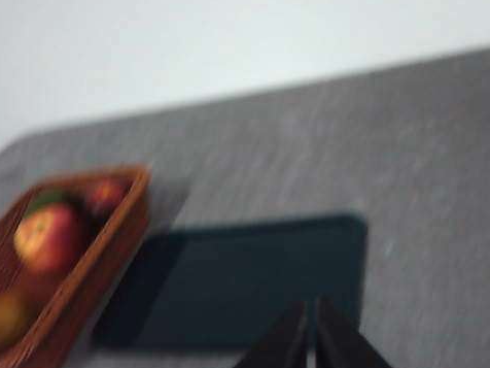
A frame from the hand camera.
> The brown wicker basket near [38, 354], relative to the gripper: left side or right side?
Left, that's it.
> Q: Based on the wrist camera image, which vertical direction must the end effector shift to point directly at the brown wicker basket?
Nudge it down.
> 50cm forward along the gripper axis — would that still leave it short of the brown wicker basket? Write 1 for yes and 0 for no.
0
